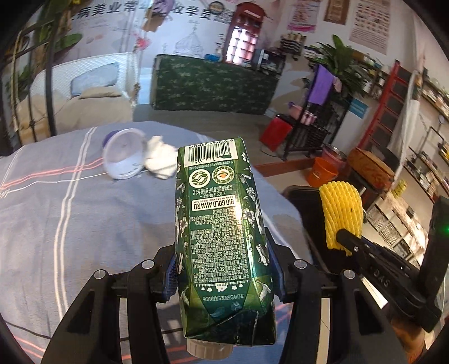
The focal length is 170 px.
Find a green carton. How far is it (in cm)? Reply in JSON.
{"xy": [222, 249], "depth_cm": 8.5}
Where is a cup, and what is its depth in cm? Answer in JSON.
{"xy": [123, 157], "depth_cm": 25.0}
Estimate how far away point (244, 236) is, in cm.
8.8
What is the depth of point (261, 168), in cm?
143.1
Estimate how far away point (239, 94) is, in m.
2.270
